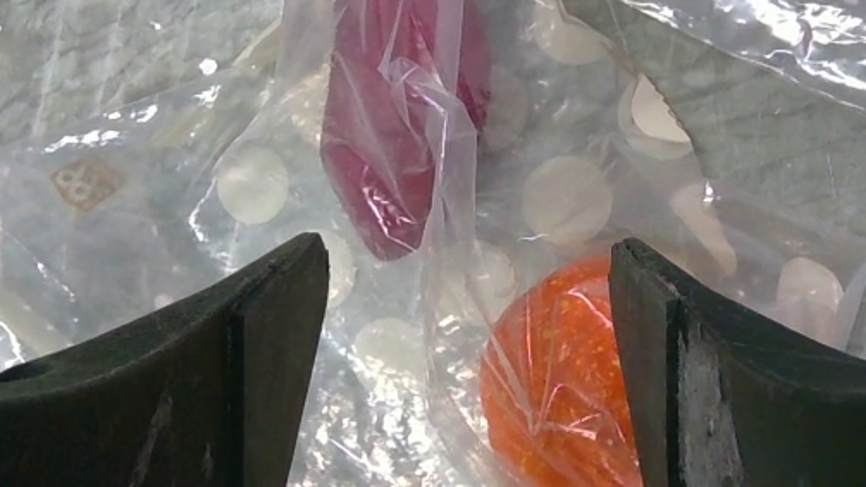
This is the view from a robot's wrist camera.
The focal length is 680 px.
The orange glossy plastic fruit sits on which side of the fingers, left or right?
right
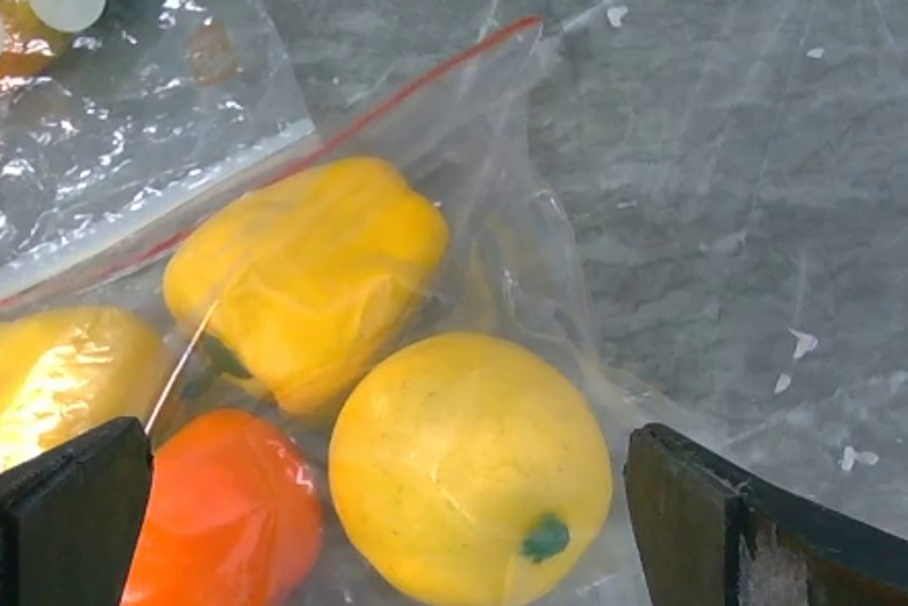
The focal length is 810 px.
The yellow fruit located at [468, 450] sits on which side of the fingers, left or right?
right
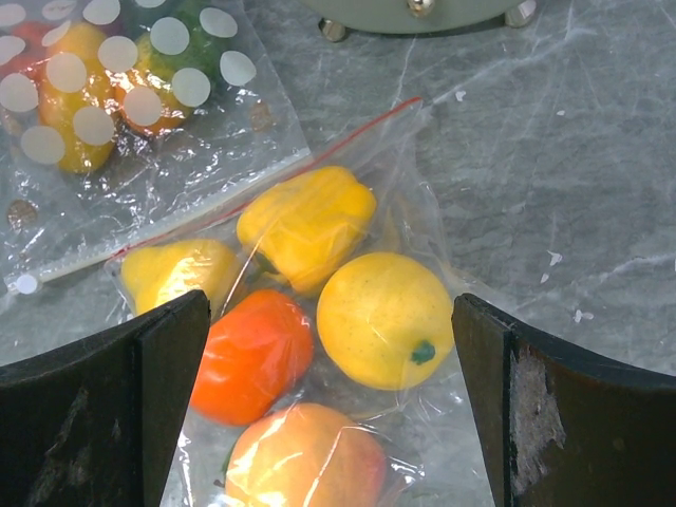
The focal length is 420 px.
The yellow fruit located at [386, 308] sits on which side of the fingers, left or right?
right
